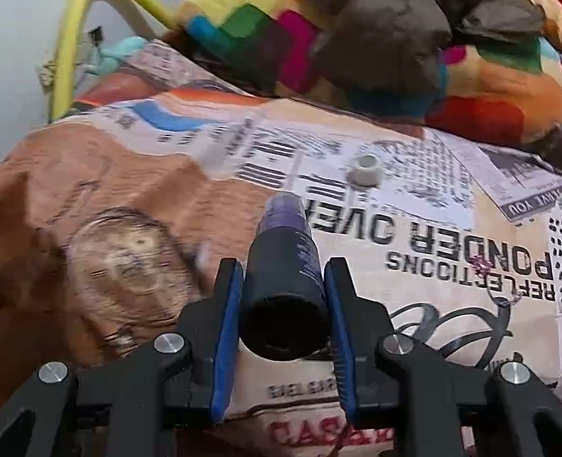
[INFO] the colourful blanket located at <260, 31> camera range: 27.5 inches
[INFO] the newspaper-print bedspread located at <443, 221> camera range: 17.0 inches
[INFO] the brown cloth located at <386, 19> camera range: 18.4 inches
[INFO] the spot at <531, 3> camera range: 21.5 inches
